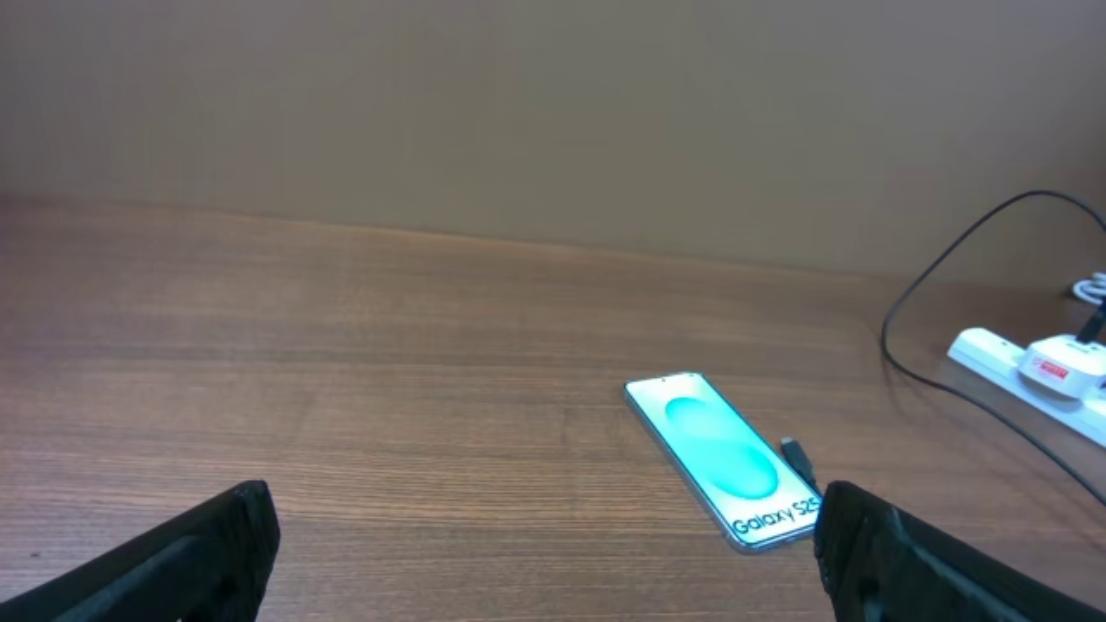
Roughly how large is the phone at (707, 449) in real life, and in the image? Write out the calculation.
Actual size ≈ 14.3 cm
Endpoints: (639, 380), (794, 538)
Apparent size = sqrt((794 - 639)^2 + (538 - 380)^2) = 221 px
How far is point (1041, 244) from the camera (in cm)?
70.1
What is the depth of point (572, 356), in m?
0.443
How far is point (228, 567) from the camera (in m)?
0.082
